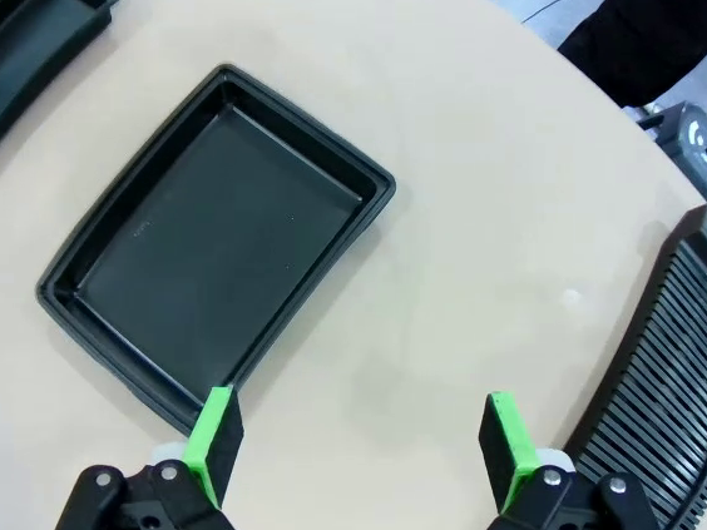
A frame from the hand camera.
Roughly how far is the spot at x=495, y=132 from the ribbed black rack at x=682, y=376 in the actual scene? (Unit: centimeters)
That's roughly 24.5 cm.
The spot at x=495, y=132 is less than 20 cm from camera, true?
no
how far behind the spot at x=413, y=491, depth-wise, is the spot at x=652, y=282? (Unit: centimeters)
Around 4.7 cm deeper.
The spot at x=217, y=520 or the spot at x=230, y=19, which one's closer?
The spot at x=217, y=520.
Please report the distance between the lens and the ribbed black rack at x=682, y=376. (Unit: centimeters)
It's 28.4 cm away.
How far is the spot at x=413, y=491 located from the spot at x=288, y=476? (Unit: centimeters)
Straight line: 7.9 cm.
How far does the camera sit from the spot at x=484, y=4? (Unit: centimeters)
The spot at x=484, y=4 sits about 33.9 cm away.
